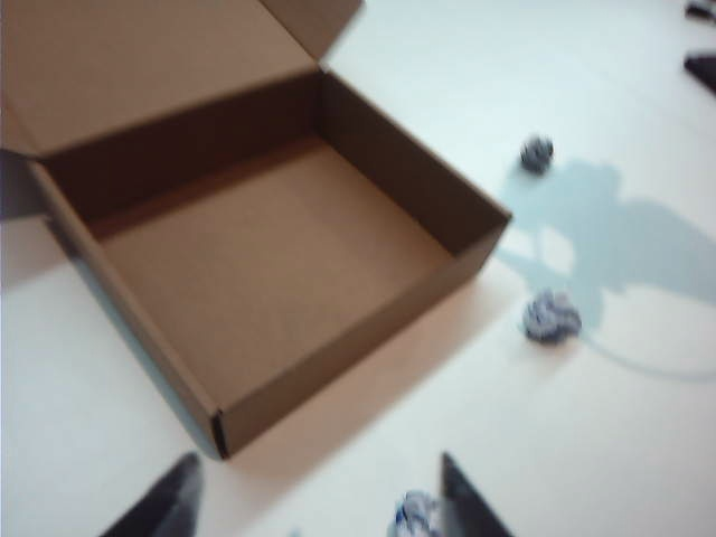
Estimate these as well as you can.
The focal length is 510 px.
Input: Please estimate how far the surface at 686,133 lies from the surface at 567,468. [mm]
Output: 390
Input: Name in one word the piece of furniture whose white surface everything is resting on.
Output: Table
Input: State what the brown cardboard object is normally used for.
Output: Storing or shipping items
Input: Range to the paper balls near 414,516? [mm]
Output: 252
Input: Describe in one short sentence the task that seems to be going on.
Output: The gripper seems to be picking up small balls to put in the open box.
